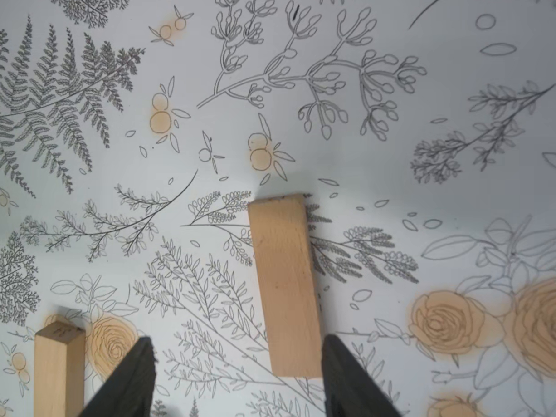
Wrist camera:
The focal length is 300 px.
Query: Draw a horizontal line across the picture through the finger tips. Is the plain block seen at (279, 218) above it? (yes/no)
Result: Yes
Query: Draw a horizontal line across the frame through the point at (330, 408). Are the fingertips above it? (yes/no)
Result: Yes
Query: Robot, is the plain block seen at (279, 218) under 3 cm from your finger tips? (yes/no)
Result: No
